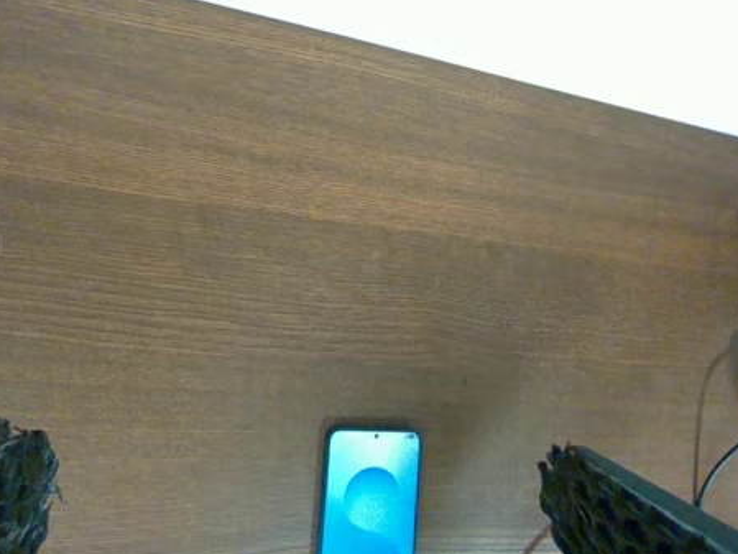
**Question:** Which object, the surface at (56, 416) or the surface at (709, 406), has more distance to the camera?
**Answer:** surface at (709, 406)

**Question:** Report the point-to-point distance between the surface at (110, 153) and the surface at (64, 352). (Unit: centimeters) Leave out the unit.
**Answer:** 13.7

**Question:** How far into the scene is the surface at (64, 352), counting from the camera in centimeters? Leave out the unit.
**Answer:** 32.5

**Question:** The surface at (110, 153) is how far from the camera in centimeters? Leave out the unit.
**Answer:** 34.7

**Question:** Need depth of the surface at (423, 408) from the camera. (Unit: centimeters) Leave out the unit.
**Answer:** 42.8

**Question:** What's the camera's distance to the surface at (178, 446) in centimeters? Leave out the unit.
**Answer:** 34.9

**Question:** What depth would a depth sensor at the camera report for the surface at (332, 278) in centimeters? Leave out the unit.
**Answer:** 40.6

